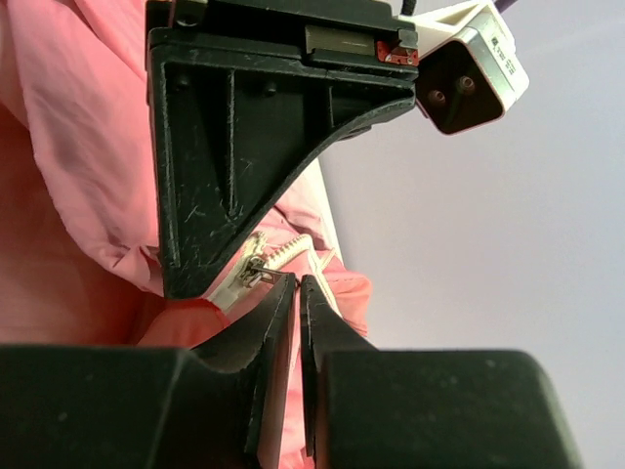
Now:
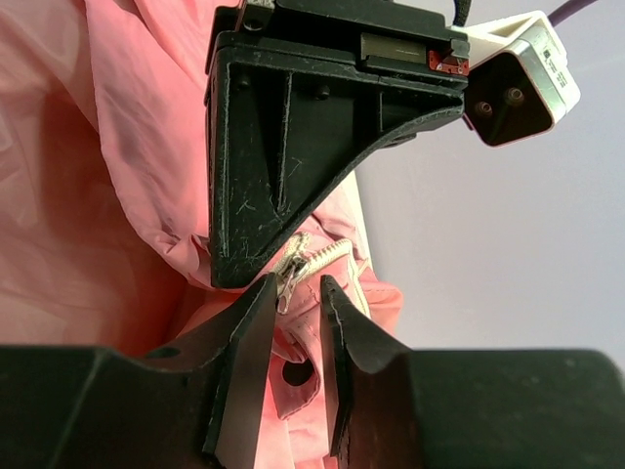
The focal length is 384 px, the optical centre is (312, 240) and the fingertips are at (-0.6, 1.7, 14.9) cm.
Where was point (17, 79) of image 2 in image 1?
out of view
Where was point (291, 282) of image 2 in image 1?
[250, 284]
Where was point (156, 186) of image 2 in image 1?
[101, 193]
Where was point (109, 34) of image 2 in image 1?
[36, 29]
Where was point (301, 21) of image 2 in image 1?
[239, 14]
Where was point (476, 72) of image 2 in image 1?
[426, 62]
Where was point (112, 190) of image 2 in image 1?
[51, 200]
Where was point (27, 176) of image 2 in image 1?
out of view
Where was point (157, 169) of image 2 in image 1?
[101, 175]
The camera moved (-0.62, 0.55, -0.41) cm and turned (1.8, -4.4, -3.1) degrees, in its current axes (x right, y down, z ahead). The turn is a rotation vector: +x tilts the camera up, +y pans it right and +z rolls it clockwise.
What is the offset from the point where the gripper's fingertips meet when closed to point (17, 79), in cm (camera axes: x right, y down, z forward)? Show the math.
Same point in image 1: out of view, so can't triangulate
Depth ≈ 19.5 cm
Right of the camera ≈ -15.2 cm
Down from the camera ≈ -8.3 cm
Offset = (right, down, depth) − fingertips = (-15.2, -8.3, 19.5) − (-0.6, 1.7, 14.9) = (-14.6, -10.0, 4.6) cm
Between the fingers? no
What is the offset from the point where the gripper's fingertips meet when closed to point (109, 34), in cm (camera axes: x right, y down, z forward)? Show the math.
Same point in image 1: (36, 29)
Lens distortion: small
Corrected for the turn = (36, 29) rotated by (-1.8, 4.4, 3.1) degrees = (93, 41)
Disparity in x = 93 − 109 = -16 px
Pixels from centre = 93 − 312 = -219 px
Depth = (focal length × move right − pixels from centre × move ahead) ÷ disparity = (384 × (-0.62) − (-219) × (-0.41)) ÷ (-16) = (-238.08 − 89.79) ÷ (-16) = -327.87 ÷ (-16) = 20.5 cm
Right of the camera ≈ -11.0 cm
Down from the camera ≈ -11.1 cm
Offset = (right, down, depth) − fingertips = (-11.0, -11.1, 20.5) − (-0.6, 1.7, 14.9) = (-10.4, -12.8, 5.6) cm
Between the fingers? no
